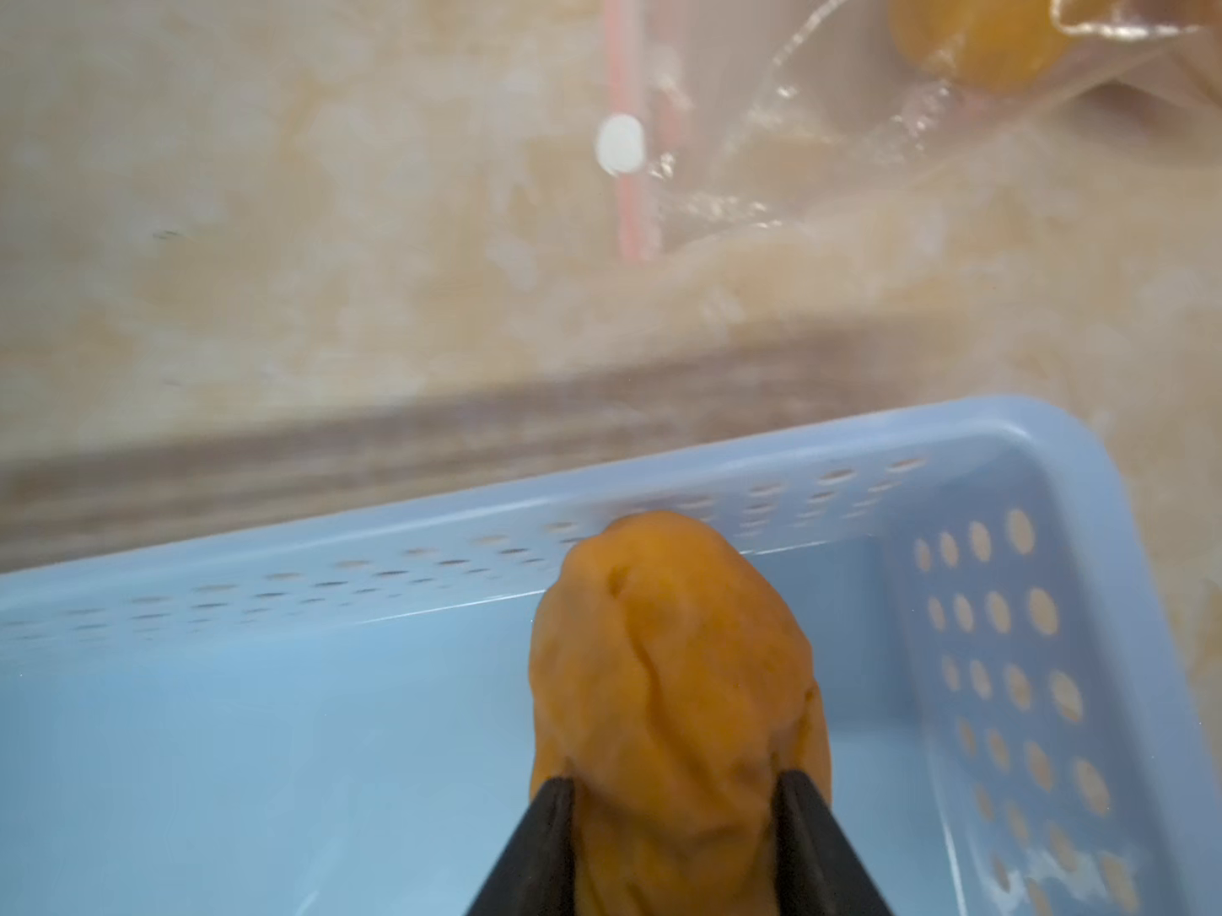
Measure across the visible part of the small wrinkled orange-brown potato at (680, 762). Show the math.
Actual span ≈ 4.8 cm
Edges: (534, 765), (829, 760)
Span in the image = √((829 − 534)² + (765 − 760)²) = 295 px
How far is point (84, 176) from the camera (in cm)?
22.8
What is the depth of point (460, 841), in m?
0.168
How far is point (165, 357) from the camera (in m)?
0.208
